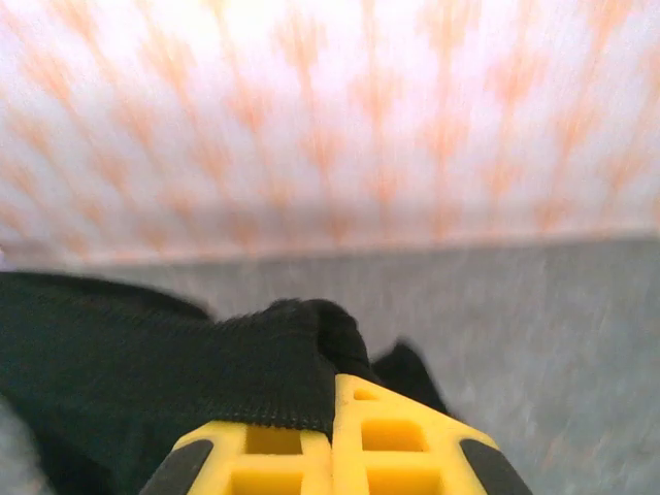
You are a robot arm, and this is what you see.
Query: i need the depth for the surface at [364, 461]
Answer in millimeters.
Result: 58
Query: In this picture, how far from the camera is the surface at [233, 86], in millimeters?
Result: 436
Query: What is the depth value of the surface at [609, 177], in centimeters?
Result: 48.4
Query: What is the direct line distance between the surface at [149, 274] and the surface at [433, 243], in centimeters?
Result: 42.4
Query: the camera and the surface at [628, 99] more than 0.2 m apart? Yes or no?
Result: Yes
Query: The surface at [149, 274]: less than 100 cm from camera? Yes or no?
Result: Yes
